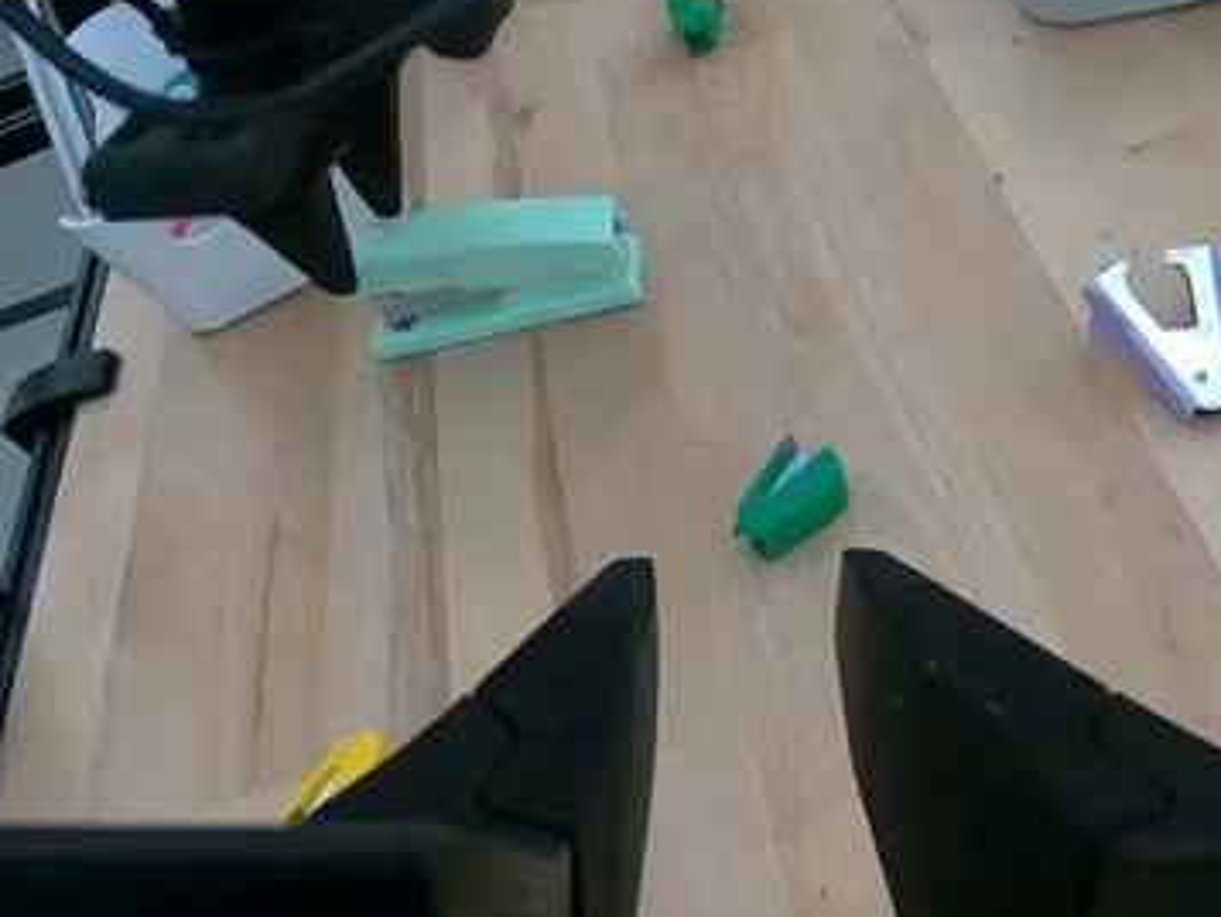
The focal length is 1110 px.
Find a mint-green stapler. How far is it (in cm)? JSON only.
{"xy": [504, 265], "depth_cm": 42.4}
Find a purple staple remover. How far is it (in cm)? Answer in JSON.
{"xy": [1188, 354], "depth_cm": 33.6}
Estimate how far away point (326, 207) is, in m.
0.372
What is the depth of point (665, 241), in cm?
46.2
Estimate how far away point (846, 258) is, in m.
0.423
